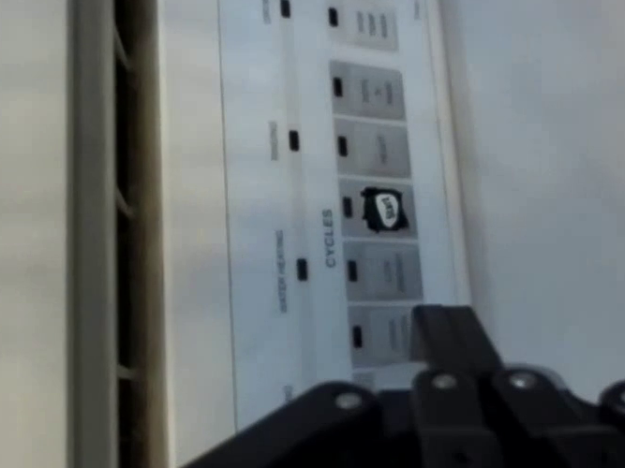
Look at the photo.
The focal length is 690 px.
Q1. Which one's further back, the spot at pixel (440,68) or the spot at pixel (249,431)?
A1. spot at pixel (440,68)

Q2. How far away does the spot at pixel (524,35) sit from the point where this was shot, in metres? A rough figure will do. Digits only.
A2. 0.27

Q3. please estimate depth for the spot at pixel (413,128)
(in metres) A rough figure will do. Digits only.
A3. 0.21

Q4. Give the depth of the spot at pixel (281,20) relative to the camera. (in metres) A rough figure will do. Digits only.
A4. 0.20

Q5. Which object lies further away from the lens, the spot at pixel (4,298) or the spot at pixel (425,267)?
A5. spot at pixel (425,267)

